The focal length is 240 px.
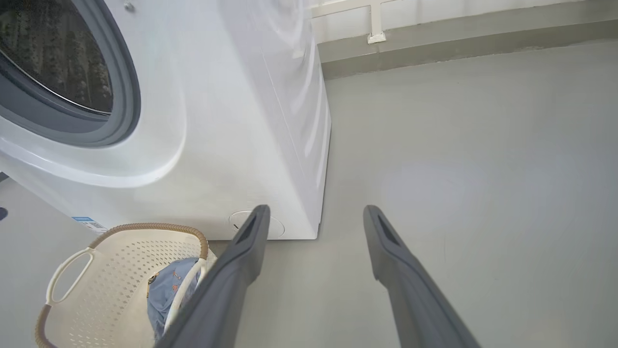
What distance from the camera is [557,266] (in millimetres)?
336

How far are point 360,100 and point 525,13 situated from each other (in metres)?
0.664

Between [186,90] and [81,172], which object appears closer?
[186,90]

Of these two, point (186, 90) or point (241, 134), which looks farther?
point (241, 134)

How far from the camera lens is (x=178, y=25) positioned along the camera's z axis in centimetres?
19.7

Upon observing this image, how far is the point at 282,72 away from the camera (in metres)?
0.314

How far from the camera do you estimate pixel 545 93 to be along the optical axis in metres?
0.597

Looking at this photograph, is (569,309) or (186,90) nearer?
(186,90)

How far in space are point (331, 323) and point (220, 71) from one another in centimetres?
38.0

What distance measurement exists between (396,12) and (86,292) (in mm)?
1208

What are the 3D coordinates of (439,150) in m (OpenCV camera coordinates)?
(0.307, -0.053, 0.560)

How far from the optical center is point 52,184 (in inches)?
16.96

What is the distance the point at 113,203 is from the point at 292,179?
37.3cm

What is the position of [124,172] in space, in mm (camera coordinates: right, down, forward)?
(-311, -1, 391)

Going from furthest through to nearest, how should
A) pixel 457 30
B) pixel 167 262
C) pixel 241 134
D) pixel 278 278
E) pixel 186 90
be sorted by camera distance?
pixel 457 30 > pixel 167 262 > pixel 278 278 > pixel 241 134 > pixel 186 90

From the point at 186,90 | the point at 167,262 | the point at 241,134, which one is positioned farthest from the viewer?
the point at 167,262

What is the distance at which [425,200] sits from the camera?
476 millimetres

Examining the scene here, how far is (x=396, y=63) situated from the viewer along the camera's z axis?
859 millimetres

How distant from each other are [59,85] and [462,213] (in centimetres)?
77.5

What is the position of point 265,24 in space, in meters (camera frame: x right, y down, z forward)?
(-0.050, -0.170, 0.270)

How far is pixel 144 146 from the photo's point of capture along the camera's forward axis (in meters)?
0.342

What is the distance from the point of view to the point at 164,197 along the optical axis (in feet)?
1.337

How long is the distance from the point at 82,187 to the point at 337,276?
48.9 centimetres
